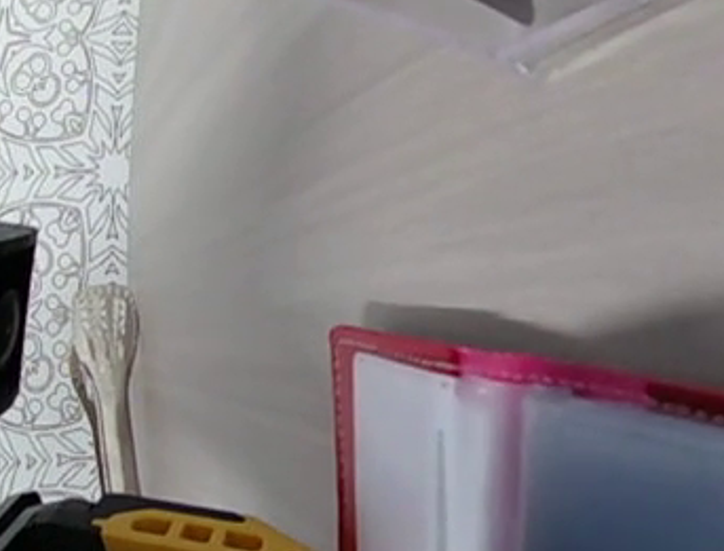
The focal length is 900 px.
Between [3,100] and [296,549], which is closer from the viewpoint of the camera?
[296,549]

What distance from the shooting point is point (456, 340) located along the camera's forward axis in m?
0.154

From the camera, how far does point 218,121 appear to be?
343mm

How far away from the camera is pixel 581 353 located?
119 millimetres

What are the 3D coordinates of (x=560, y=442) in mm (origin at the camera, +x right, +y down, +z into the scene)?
(25, 20, 108)

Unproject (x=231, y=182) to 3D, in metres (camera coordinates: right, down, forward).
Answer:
(-0.047, -0.034, 0.318)

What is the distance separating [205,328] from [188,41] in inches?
5.91

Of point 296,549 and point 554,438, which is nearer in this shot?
point 554,438

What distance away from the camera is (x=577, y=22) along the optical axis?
12.0 centimetres

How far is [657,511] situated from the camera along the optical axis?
0.089 metres

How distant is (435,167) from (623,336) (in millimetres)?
62

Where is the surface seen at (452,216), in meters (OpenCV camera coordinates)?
(0.016, -0.010, 0.156)

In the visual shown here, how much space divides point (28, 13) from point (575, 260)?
0.680 meters

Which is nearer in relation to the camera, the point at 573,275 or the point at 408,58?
the point at 573,275

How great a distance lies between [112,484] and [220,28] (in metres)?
0.296

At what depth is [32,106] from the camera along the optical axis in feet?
2.238

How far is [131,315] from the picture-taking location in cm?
55.6

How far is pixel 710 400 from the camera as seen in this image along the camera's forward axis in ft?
0.302

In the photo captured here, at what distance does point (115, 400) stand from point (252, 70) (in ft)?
0.975

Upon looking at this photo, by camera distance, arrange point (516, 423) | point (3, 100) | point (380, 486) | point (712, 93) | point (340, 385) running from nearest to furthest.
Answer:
point (712, 93)
point (516, 423)
point (380, 486)
point (340, 385)
point (3, 100)

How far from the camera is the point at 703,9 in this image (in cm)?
9.7

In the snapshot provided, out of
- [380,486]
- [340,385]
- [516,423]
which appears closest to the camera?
[516,423]

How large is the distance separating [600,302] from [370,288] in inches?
3.19
